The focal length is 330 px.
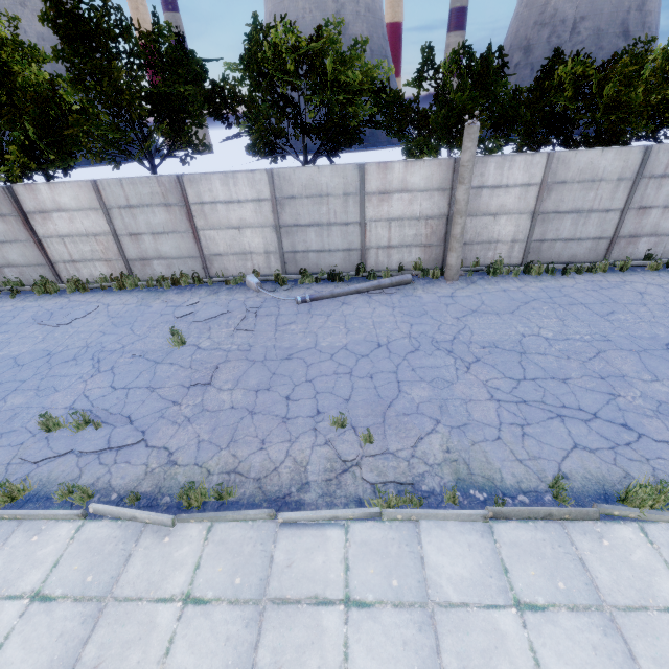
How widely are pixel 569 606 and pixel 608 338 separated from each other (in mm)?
6734

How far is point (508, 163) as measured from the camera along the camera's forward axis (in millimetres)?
10633

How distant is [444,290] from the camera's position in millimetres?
11086

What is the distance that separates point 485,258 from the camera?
1231cm

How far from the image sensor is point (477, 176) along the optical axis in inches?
427

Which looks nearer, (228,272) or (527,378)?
(527,378)

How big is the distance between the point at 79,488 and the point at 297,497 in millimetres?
3487

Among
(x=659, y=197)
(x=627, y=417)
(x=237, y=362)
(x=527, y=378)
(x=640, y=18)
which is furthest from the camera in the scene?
(x=640, y=18)

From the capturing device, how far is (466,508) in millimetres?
4914

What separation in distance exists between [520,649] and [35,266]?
17724 mm

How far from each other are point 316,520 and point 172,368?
538 cm

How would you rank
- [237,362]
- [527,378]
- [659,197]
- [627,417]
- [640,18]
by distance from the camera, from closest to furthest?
1. [627,417]
2. [527,378]
3. [237,362]
4. [659,197]
5. [640,18]

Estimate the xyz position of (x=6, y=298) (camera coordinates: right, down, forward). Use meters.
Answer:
(-12.41, -1.37, 12.66)

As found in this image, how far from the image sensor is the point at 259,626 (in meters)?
3.89

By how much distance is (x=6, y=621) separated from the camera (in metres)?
4.08

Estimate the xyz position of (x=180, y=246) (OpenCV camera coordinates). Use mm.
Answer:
(-5751, -3295, 12477)

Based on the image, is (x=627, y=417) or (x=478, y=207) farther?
(x=478, y=207)

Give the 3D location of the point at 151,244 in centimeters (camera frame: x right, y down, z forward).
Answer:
(-684, -337, 1248)

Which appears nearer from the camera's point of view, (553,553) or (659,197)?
(553,553)

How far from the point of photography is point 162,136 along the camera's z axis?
53.4ft

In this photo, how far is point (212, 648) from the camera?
12.3 ft

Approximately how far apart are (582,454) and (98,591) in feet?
24.2

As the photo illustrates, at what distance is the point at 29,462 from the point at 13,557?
1905mm
